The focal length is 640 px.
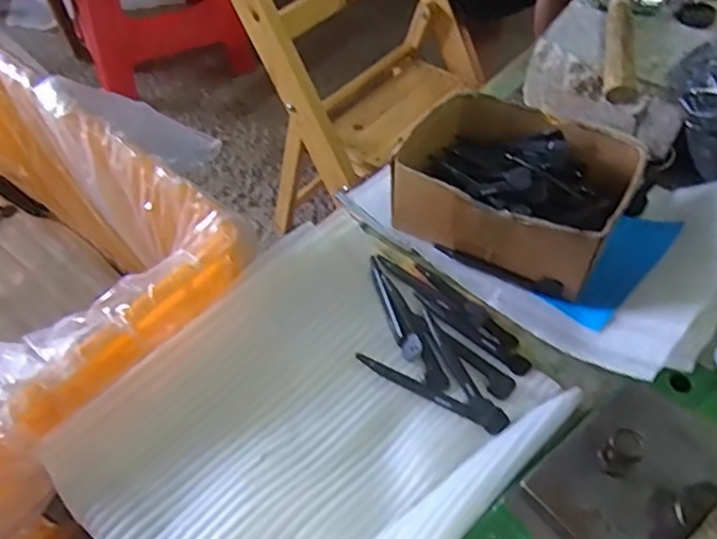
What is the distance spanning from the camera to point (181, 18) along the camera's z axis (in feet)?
4.43

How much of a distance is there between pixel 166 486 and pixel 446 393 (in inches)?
7.18

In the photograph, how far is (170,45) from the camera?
138.2 centimetres

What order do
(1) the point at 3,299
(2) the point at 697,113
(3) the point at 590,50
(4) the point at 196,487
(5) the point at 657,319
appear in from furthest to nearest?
(1) the point at 3,299, (3) the point at 590,50, (2) the point at 697,113, (5) the point at 657,319, (4) the point at 196,487

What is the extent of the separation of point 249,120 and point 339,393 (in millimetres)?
1052

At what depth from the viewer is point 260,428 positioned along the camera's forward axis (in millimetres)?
400

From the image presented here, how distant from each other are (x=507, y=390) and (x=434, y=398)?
49mm

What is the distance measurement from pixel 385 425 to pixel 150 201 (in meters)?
0.25

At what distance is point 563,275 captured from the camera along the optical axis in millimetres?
447

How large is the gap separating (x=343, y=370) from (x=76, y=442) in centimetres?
17.0

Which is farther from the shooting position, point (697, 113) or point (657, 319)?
point (697, 113)

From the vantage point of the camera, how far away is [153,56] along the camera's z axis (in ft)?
4.52

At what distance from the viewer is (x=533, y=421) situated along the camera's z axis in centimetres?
39.8

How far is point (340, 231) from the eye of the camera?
0.50m

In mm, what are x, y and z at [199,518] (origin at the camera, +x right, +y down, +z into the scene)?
(-90, 141, 360)

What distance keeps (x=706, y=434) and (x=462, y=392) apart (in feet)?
0.47

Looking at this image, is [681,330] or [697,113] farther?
[697,113]

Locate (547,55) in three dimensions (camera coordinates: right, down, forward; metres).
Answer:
(0.163, -0.185, 0.550)

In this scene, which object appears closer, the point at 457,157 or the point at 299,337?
the point at 299,337

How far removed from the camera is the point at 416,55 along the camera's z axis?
42.54 inches

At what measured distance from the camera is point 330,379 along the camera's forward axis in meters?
0.43

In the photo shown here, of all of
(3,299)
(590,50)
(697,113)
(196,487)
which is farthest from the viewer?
(3,299)

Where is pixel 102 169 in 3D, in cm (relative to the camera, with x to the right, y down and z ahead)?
(-21.4, -8.3, 53.1)
